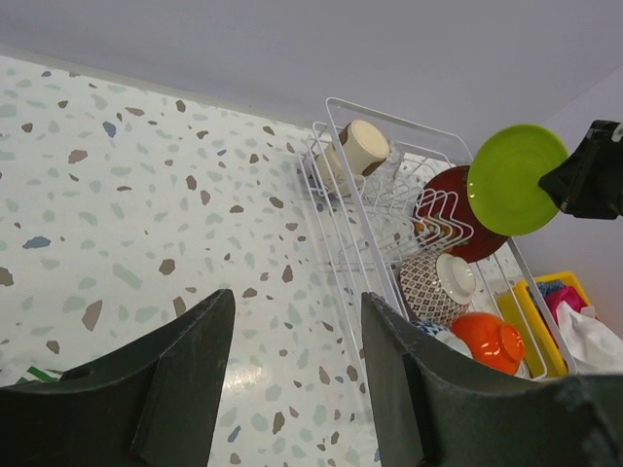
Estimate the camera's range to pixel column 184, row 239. The camera is 0.405 meters from pixel column 184, row 239.
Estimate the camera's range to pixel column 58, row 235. The camera is 0.338 meters from pixel column 58, row 235.
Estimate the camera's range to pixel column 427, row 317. The camera is 0.508 meters from pixel column 427, row 317.
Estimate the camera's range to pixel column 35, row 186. The camera is 0.347 meters from pixel column 35, row 186.
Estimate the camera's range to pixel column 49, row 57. The camera is 0.418 meters from pixel column 49, row 57.
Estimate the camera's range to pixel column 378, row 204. The camera is 0.628 meters from pixel column 378, row 204.
